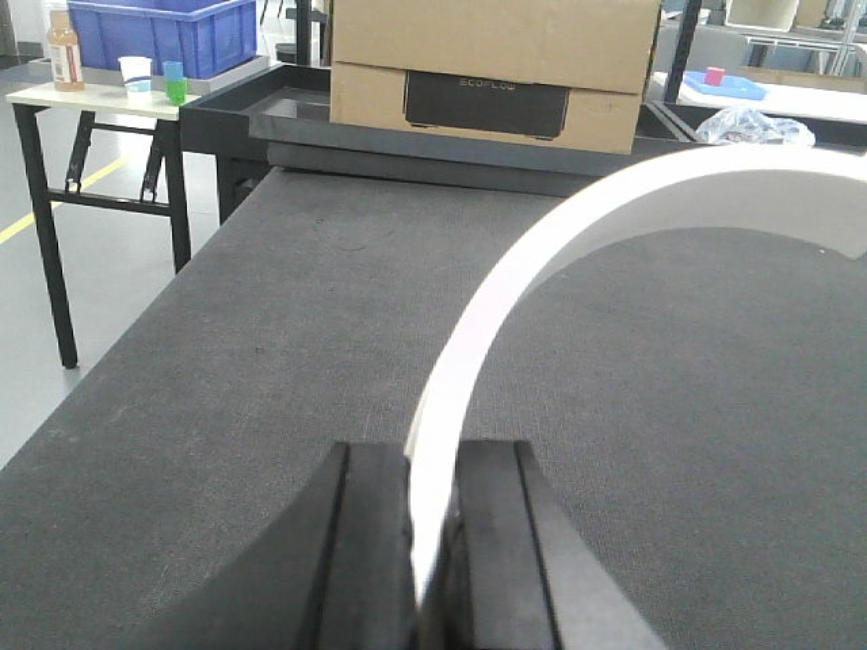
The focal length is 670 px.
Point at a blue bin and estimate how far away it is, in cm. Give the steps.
Pixel: (209, 34)
Edge pixels: (79, 39), (255, 39)
Apparent size = 255 - 79 = 176 px
Real size ≈ 44.6 cm
Depth = focal length * real size / apparent size = 670 * 44.6 / 176 = 169.8 cm
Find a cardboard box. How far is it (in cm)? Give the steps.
Pixel: (549, 73)
Edge pixels: (332, 76), (645, 76)
Apparent size = 645 - 332 = 313 px
Real size ≈ 45.5 cm
Depth = focal length * real size / apparent size = 670 * 45.5 / 313 = 97.4 cm
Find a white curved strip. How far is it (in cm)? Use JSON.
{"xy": [805, 195], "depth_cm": 15.4}
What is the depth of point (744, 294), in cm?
79.1
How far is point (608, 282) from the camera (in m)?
0.788
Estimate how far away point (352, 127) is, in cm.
101.2
